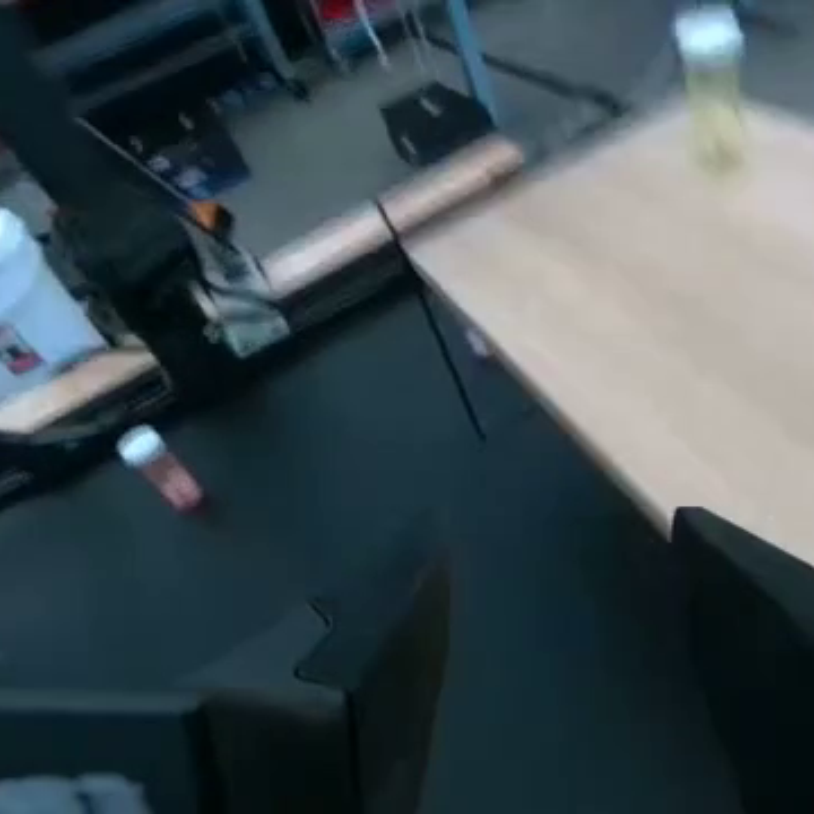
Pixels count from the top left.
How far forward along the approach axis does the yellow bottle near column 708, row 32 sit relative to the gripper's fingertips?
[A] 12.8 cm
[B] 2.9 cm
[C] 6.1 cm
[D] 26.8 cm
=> D
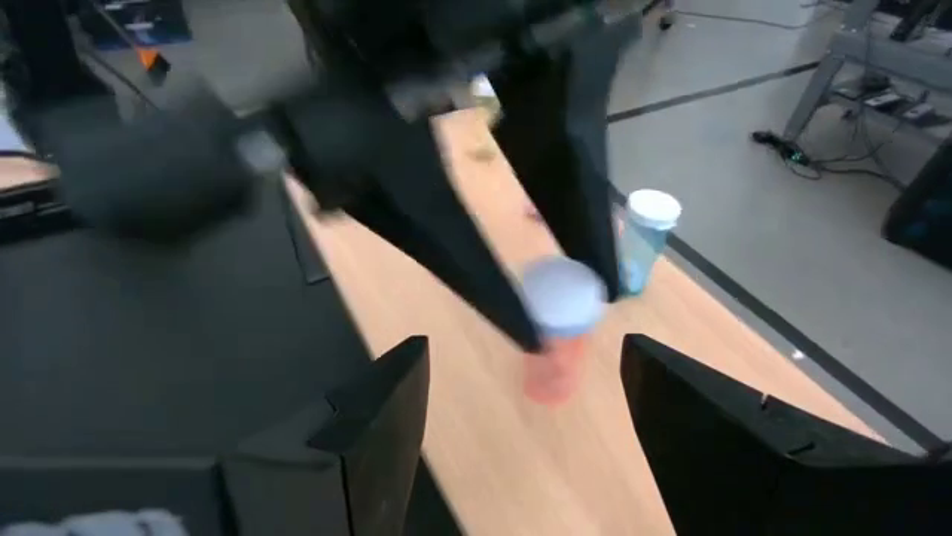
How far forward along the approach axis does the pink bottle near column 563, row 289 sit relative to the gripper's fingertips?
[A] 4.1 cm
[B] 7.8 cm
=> A
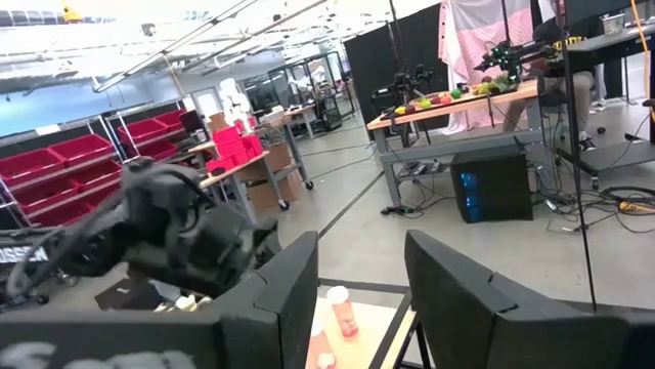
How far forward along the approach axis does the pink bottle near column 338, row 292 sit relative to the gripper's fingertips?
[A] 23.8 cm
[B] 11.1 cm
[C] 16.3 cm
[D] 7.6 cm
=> A
